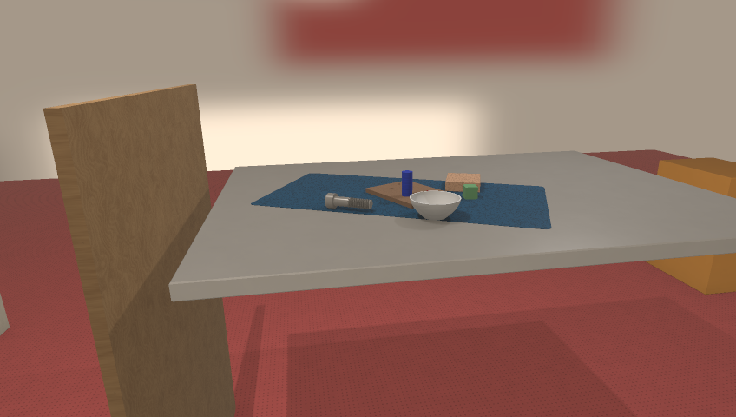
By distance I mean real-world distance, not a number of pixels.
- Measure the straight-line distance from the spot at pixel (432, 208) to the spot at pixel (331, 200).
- ~0.213 m.
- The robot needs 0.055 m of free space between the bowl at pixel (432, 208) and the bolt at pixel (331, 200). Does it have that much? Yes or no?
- Yes.
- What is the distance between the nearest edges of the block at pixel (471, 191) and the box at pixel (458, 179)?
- ~0.029 m.
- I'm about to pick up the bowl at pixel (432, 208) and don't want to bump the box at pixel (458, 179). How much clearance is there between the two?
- ~0.145 m.
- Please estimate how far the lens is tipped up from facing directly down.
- ~73 degrees.
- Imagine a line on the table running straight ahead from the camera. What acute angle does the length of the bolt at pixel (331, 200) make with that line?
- ~68 degrees.
